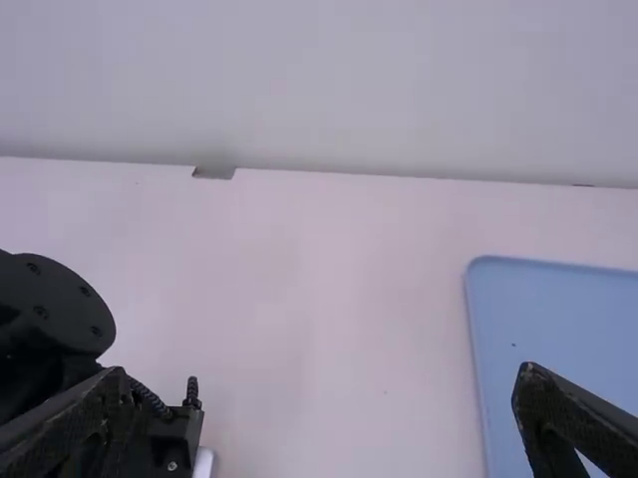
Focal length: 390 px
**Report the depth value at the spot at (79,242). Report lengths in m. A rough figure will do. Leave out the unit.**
0.51

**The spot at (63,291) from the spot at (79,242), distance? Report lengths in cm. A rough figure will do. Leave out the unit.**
38

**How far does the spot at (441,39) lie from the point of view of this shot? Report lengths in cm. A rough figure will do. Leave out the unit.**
49

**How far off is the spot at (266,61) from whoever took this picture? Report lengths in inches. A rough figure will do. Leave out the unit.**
21

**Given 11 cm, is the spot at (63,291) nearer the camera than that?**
no

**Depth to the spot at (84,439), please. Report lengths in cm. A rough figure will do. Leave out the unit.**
8

